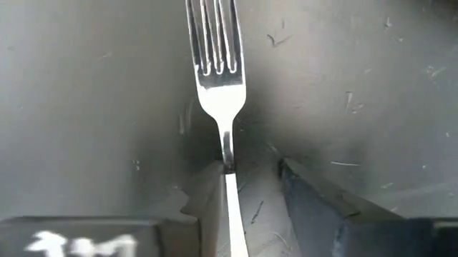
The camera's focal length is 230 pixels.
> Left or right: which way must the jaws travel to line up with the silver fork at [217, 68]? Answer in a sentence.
With the gripper as reference, the silver fork at [217, 68] sits to the left.
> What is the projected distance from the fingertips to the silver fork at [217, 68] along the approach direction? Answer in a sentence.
The forward distance from the fingertips along the gripper's axis to the silver fork at [217, 68] is 0.010 m.
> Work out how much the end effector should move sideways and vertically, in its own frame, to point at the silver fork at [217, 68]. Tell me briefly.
Go 0.016 m left and 0.045 m up.
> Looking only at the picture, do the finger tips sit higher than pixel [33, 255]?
Yes.
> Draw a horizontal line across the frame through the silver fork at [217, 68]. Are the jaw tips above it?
No.
